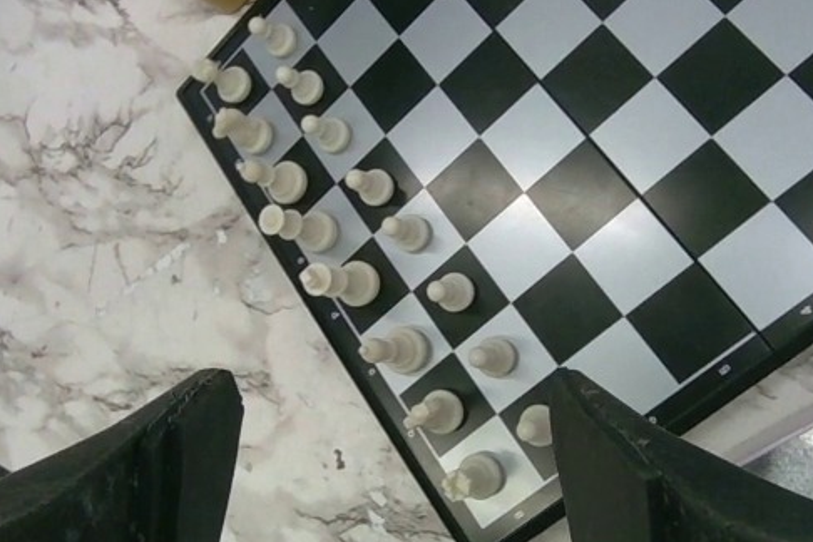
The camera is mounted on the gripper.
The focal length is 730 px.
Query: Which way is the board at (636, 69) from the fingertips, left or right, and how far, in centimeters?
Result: 8.9 cm to the right
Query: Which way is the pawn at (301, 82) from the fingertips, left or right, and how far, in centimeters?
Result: 4.8 cm to the left
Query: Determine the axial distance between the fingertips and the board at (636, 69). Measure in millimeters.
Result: about 160 mm
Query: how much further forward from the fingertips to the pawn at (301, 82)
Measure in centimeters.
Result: about 21.1 cm
